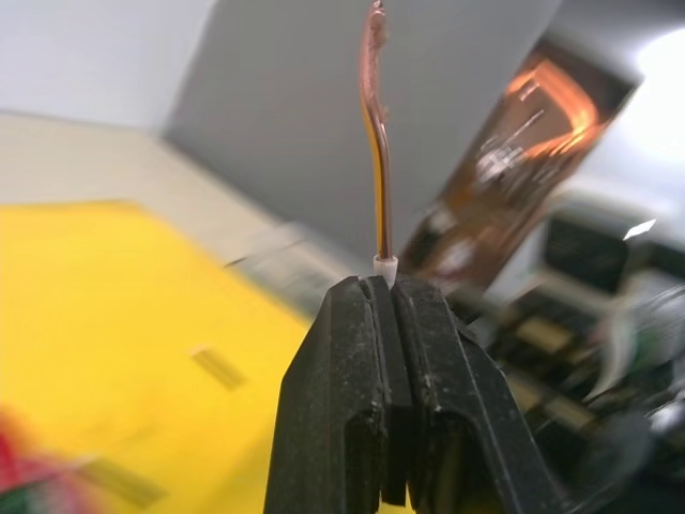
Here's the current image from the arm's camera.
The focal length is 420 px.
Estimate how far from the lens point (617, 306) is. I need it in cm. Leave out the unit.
18.5
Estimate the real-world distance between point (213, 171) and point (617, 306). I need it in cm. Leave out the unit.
80.6
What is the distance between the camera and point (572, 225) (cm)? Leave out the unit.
17.8
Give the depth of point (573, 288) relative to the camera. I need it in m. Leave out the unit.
0.193
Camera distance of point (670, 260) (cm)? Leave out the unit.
16.8
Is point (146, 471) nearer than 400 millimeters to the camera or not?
Yes.
